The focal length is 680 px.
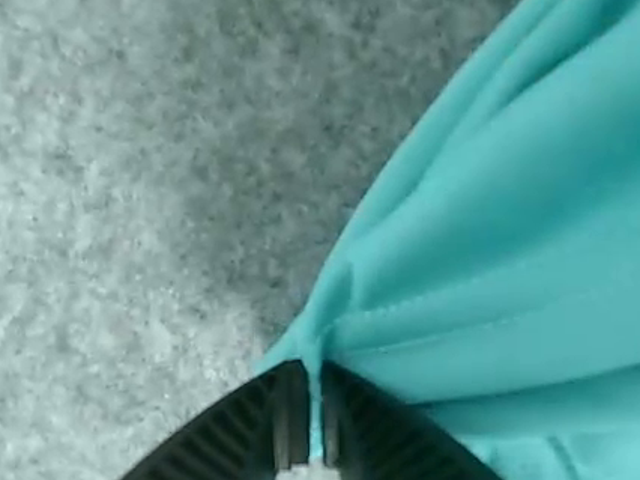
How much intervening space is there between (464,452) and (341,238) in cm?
4.2

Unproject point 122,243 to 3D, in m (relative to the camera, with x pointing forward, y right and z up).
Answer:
(0.130, -0.037, -0.001)

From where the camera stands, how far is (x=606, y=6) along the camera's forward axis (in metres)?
0.098

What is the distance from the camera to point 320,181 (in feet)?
0.395

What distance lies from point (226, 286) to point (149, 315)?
0.017 meters

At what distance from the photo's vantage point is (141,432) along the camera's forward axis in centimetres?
14.2

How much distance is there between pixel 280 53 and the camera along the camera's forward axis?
115 millimetres

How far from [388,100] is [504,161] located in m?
0.022

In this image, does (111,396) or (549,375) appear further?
(111,396)

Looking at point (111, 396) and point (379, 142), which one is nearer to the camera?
point (379, 142)

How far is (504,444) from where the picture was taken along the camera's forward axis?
0.124 m

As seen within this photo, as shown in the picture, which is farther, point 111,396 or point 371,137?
point 111,396

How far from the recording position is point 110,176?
12.6 centimetres

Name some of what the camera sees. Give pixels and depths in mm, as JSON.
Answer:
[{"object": "teal shirt", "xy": [592, 249], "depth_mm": 110}]

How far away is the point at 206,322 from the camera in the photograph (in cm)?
13.3

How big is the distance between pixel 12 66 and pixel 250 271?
54 millimetres

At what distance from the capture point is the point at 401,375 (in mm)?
123

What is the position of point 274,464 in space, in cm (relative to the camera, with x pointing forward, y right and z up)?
(11.4, -0.8, -3.8)
